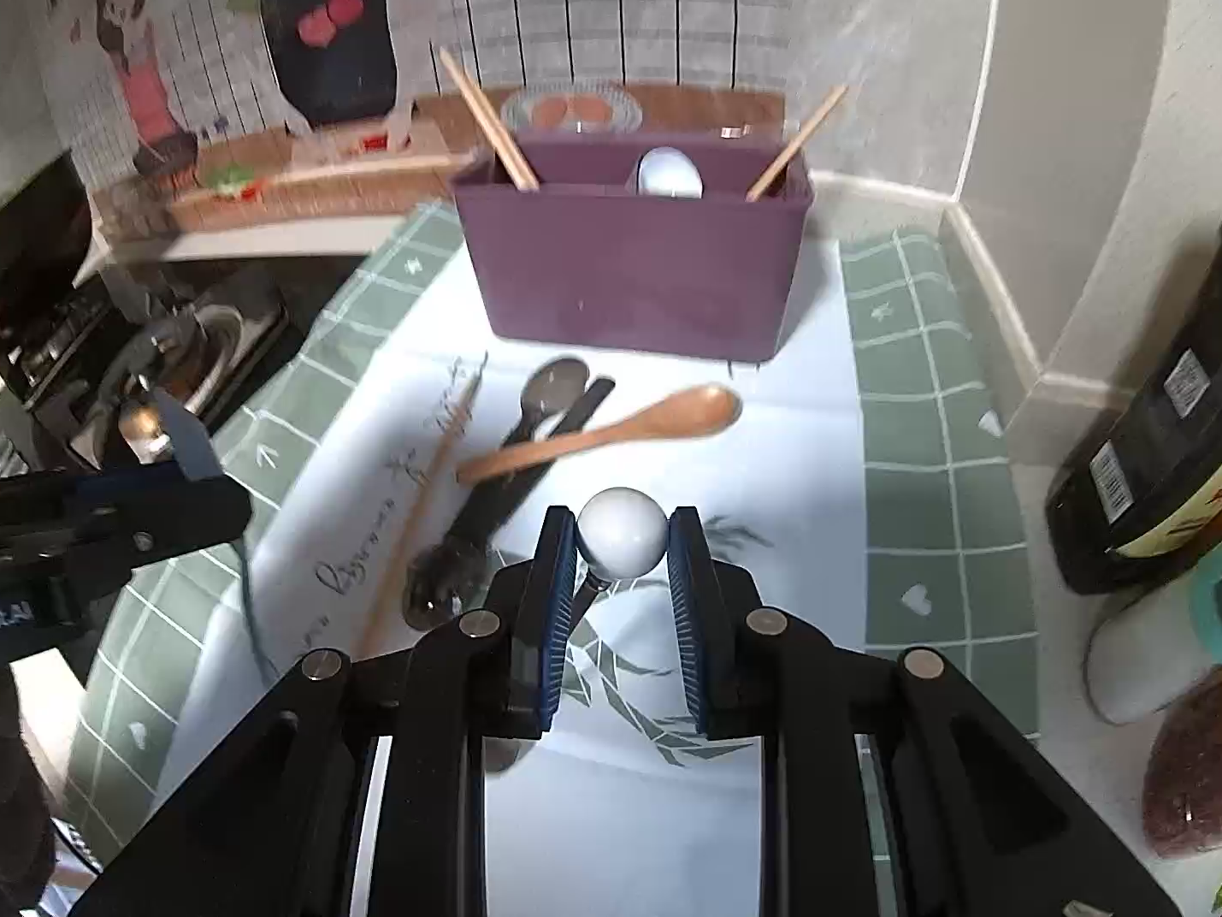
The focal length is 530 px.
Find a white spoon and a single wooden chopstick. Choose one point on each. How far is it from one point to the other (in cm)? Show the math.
White spoon: at (668, 174), depth: about 28.2 cm
Single wooden chopstick: at (423, 505), depth: about 24.6 cm
Gap across the image: about 21.9 cm
Depth gap = 28.2 - 24.6 = 3.6 cm
Distance = sqrt(gap across the image^2 + depth gap^2) = sqrt(21.9^2 + 3.6^2) = 22.2 cm
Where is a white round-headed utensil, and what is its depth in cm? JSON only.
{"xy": [621, 529], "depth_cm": 11.5}
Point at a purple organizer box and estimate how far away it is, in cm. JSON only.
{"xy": [637, 268], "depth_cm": 26.5}
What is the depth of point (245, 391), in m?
0.305
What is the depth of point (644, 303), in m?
0.281
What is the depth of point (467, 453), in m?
0.267
